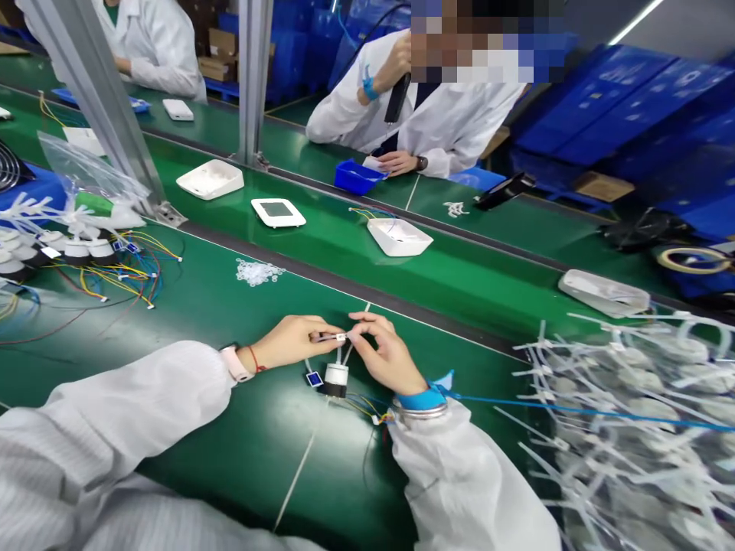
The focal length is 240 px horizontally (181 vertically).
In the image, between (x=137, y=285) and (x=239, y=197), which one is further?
(x=239, y=197)

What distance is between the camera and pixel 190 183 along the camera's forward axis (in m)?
0.430

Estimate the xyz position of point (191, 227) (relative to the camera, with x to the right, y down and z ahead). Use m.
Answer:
(-0.323, -0.121, 0.372)

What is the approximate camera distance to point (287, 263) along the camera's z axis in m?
0.408

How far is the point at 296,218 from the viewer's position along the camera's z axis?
1.592 feet

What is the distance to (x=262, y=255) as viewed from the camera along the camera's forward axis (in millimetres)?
395

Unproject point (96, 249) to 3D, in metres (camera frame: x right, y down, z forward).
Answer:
(-0.382, -0.051, 0.241)

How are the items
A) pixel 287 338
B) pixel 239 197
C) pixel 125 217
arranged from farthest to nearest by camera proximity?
1. pixel 239 197
2. pixel 125 217
3. pixel 287 338

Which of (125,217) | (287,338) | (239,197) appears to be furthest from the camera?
(239,197)

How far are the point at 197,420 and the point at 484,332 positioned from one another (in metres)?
0.464

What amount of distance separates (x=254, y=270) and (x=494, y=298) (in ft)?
1.568

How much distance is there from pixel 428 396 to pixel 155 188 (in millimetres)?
542

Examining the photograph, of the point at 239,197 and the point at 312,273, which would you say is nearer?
the point at 312,273

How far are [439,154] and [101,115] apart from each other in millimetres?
861

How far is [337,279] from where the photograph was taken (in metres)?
0.434

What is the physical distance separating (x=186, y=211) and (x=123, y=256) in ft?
0.629

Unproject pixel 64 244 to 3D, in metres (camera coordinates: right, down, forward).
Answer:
(-0.413, -0.059, 0.219)

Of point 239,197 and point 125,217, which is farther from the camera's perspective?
point 239,197

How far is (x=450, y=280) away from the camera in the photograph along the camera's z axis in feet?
1.863

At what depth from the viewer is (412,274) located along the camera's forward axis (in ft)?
1.750

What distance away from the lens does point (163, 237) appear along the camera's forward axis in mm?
333

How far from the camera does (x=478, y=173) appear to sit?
168.1cm

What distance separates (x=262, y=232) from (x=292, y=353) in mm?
314
